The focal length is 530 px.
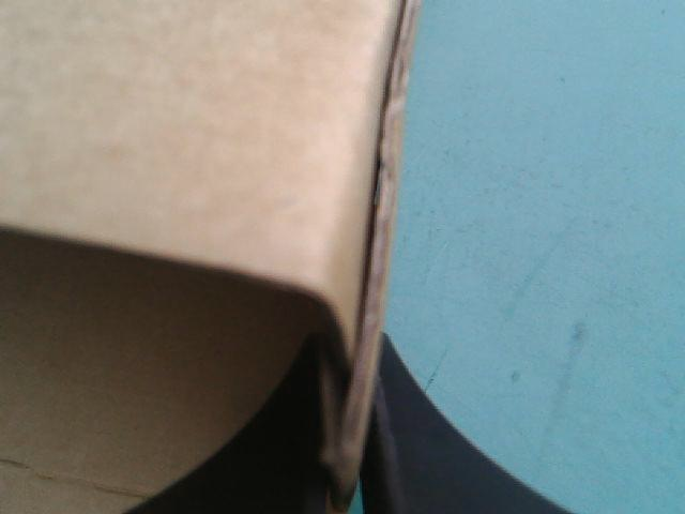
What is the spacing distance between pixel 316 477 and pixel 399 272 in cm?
18.8

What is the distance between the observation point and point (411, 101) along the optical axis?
292 millimetres

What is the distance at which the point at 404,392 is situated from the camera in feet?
0.30

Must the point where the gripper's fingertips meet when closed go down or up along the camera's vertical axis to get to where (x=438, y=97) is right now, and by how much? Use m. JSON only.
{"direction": "up", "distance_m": 0.106}

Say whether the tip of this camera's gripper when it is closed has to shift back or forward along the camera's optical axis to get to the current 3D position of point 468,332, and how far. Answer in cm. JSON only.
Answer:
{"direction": "forward", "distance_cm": 12.0}

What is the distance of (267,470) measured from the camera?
0.07 meters

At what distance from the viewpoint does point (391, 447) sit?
0.247 ft

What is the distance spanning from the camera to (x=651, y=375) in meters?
0.24

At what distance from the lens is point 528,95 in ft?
0.97

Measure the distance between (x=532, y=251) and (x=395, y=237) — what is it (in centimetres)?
6.7

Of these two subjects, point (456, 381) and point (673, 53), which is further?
point (673, 53)

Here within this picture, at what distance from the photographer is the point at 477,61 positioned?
303mm

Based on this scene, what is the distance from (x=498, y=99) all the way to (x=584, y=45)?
0.218 feet

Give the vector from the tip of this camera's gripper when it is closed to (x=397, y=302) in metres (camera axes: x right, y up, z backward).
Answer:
(0.025, -0.001, -0.125)

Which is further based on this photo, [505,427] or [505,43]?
[505,43]

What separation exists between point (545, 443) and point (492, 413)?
2.4 centimetres

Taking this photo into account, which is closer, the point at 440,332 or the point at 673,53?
the point at 440,332

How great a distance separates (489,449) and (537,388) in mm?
34

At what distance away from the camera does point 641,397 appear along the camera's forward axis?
0.23m

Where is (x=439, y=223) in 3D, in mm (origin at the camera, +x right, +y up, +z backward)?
(49, 4, -264)

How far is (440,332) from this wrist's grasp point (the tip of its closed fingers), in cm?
12.9

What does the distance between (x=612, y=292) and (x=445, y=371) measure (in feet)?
0.29

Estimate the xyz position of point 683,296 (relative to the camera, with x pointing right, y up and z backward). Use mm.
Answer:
(161, -30, -251)

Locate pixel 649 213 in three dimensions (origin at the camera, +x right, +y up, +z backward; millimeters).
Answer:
(155, 9, -268)

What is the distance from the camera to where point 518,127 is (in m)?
0.29
